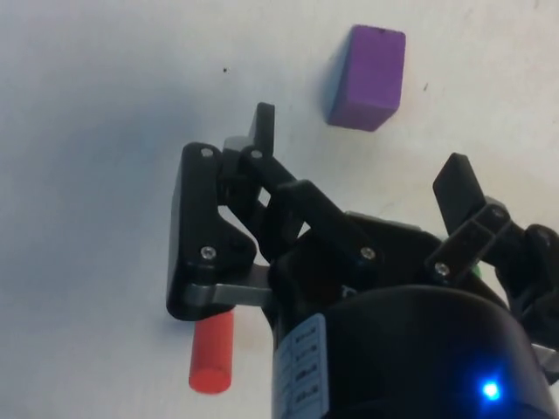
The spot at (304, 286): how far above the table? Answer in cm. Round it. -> It's 19 centimeters up.
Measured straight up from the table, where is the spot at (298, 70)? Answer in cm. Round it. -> It's 0 centimeters up.
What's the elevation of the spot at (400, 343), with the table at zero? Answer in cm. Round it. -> It's 22 centimeters up.
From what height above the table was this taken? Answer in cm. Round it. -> The camera is at 29 centimeters.
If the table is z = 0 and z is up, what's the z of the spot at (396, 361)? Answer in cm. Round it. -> Its height is 22 centimeters.
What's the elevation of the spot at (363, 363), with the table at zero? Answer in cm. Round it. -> Its height is 22 centimeters.
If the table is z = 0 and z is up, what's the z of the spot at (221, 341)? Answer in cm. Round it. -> It's 4 centimeters up.
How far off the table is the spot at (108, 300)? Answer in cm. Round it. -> Its height is 0 centimeters.
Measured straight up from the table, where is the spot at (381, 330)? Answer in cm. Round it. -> It's 21 centimeters up.
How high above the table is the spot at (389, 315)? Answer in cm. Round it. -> It's 21 centimeters up.
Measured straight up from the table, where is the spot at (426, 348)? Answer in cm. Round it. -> It's 22 centimeters up.
